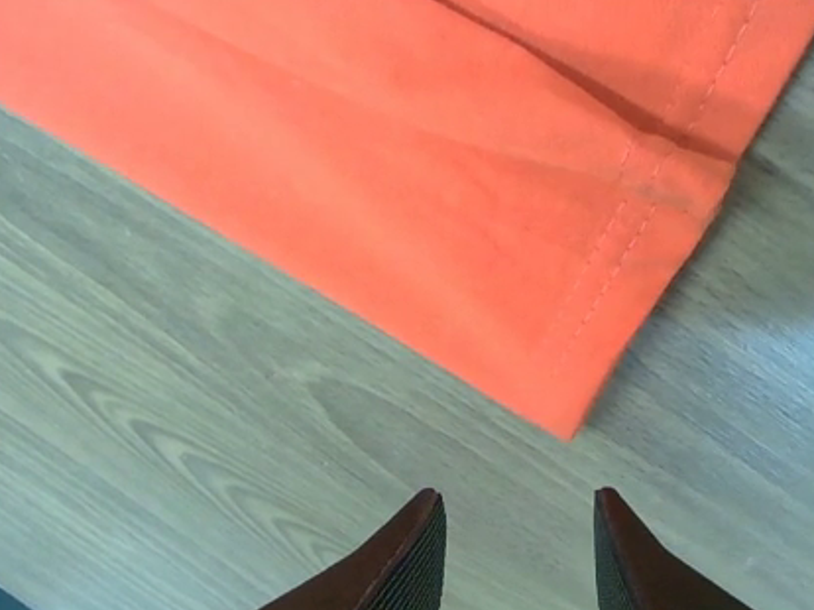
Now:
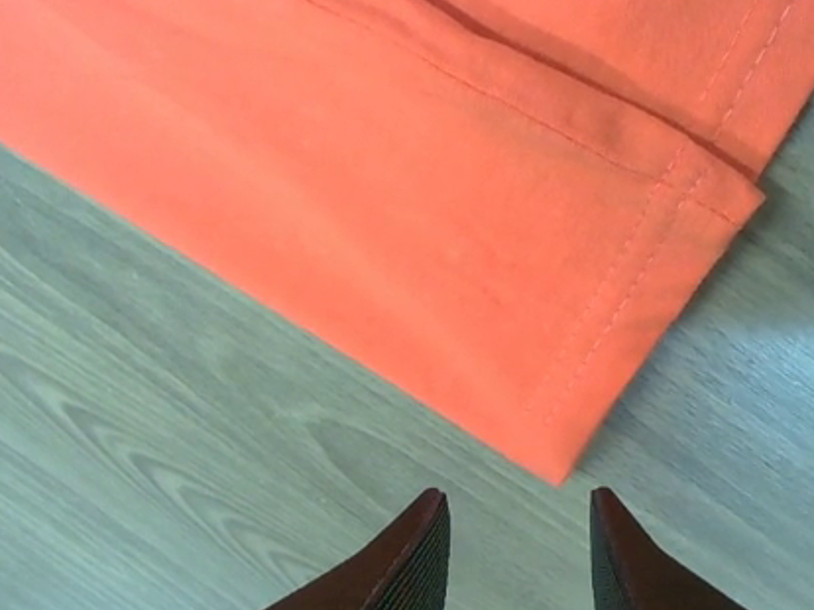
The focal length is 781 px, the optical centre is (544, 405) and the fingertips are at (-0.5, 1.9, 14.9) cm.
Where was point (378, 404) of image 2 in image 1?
[380, 360]
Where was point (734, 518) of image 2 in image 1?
[751, 472]
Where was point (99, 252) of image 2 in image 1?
[90, 208]
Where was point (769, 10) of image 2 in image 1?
out of view
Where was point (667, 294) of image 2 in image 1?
[679, 230]
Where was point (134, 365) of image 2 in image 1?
[131, 327]
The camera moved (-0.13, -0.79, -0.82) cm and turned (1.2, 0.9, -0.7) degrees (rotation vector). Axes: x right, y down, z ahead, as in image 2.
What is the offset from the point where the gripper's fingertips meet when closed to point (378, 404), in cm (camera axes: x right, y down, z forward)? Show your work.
Match in image 1: (380, 360)
Lens distortion: small
Without the rotation = (380, 360) rotated by (-1.2, -0.9, 0.7) degrees = (368, 374)
Parallax in y = 374 − 404 = -30 px
Pixels from centre = 374 − 405 = -31 px
Depth = (focal length × move down − pixels from centre × move ahead) / parallax = (781 × (-0.79) − (-31) × (-0.82)) / (-30) = (-616.99 − 25.42) / (-30) = -642.41 / (-30) = 21.4 cm
Right of the camera = (x − centre x) × depth / focal length = (378 − 544) × 21.4 / 781 = -4.5 cm
Down from the camera = (y − centre y) × depth / focal length = (404 − 405) × 21.4 / 781 = 0.0 cm
From the fingertips = (right, down, depth) − fingertips = (-4.5, 0.0, 21.4) − (-0.5, 1.9, 14.9) = (-4.0, -1.9, 6.5) cm
Would the fingertips close on that exact spot? no
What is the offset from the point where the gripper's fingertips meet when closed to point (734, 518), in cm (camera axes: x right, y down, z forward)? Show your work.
Match in image 1: (751, 472)
Lens distortion: small
Without the rotation = (751, 472) rotated by (-1.2, -0.9, 0.7) degrees = (737, 491)
Parallax in y = 491 − 518 = -27 px
Pixels from centre = 491 − 405 = 86 px
Depth = (focal length × move down − pixels from centre × move ahead) / parallax = (781 × (-0.79) − 86 × (-0.82)) / (-27) = (-616.99 − (-70.52)) / (-27) = -546.47 / (-27) = 20.2 cm
Right of the camera = (x − centre x) × depth / focal length = (734 − 544) × 20.2 / 781 = 4.9 cm
Down from the camera = (y − centre y) × depth / focal length = (518 − 405) × 20.2 / 781 = 2.9 cm
From the fingertips = (right, down, depth) − fingertips = (4.9, 2.9, 20.2) − (-0.5, 1.9, 14.9) = (5.4, 1.0, 5.3) cm
Would the fingertips close on that exact spot? no
